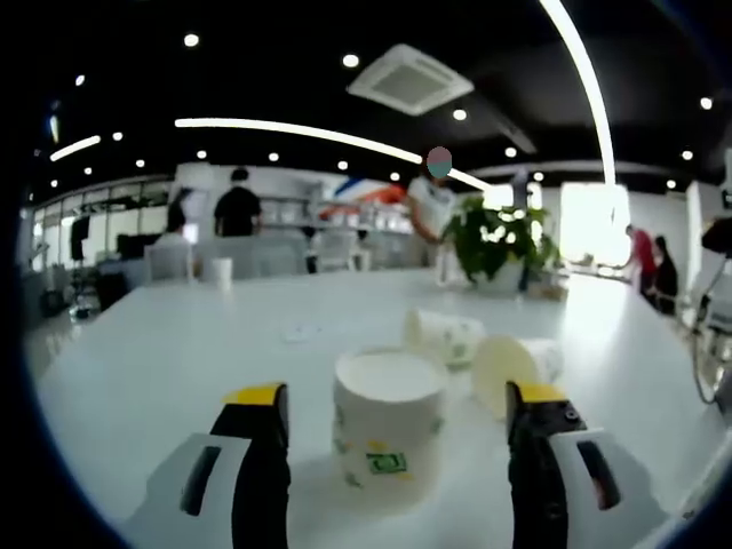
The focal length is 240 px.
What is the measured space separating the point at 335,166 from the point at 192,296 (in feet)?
16.79

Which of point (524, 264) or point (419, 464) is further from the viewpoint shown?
point (524, 264)

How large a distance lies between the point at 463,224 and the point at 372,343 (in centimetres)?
48.4

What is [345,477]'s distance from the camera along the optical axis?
97 mm

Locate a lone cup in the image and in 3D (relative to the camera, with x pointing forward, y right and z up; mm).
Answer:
[221, 271], at (593, -508, 30)

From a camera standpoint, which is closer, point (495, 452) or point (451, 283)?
point (495, 452)

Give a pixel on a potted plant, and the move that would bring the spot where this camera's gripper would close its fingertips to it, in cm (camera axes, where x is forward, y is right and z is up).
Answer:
[498, 240], offset (49.8, 29.4, 16.3)

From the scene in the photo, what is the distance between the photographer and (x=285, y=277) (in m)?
0.91

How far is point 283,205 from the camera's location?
4355 millimetres

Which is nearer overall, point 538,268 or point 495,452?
point 495,452

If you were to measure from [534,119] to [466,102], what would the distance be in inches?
43.91

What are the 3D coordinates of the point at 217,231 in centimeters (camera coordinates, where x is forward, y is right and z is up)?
(183.6, -165.1, 47.4)

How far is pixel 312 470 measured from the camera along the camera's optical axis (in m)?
0.12

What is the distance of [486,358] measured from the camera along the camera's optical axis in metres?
0.20

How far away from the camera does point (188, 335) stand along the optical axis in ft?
0.92

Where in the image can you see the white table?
(172, 343)

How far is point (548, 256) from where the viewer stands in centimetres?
61.3

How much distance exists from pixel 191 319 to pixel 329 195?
16.782ft

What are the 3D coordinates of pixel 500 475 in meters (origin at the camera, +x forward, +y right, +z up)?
(0.113, 0.073, -0.130)

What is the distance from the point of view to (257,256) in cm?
84.6
